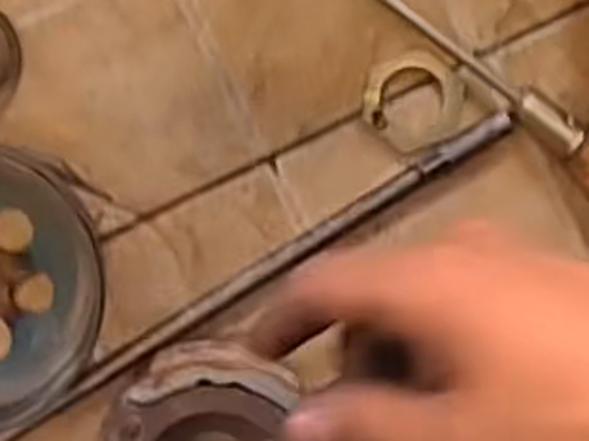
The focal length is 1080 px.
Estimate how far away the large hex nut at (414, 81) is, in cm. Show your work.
Opposite edges: (410, 51), (410, 155)
Real size ≈ 4.4 cm
Size in the image = 155 - 51 = 104 px
Depth = focal length * real size / size in the image = 1080 * 4.4 / 104 = 45.7 cm
